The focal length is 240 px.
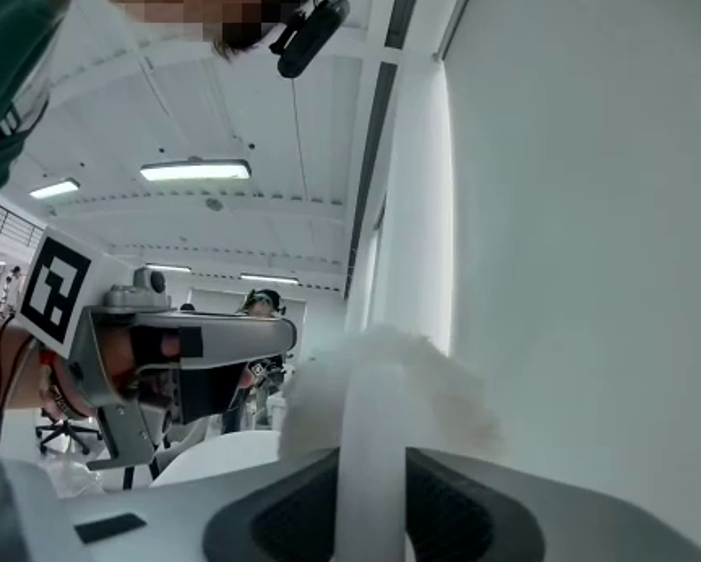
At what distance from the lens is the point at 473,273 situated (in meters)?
0.517

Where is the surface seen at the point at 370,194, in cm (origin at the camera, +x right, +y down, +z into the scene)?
(19.1, -87.0, 242.1)

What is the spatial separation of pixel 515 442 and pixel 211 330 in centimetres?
40.5

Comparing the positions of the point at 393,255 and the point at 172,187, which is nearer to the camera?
the point at 393,255

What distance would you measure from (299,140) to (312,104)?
1.322 ft

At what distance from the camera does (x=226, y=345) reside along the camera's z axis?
150 mm

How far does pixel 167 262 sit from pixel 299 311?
3.346 metres

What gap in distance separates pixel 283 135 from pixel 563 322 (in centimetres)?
243.9

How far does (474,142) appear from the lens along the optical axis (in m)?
0.591

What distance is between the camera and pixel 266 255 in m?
4.725

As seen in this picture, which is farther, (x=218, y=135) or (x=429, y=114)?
(x=218, y=135)

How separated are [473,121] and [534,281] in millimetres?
568

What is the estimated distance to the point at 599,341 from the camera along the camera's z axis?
177 mm

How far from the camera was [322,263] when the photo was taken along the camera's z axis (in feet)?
15.690

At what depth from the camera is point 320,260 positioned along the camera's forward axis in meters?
4.746

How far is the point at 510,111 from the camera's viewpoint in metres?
0.416

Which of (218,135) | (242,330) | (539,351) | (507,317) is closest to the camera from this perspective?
(242,330)

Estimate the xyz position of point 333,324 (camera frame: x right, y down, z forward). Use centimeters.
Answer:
(-45.3, 110.6, 627.3)

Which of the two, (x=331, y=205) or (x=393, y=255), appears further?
(x=331, y=205)

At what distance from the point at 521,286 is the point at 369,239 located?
2.546 m

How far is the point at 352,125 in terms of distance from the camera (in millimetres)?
1901

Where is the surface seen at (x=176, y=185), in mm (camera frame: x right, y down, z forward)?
(-2199, -1250, 2779)

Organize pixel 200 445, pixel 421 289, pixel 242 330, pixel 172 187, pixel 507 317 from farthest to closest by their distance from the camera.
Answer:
pixel 172 187 → pixel 200 445 → pixel 421 289 → pixel 507 317 → pixel 242 330
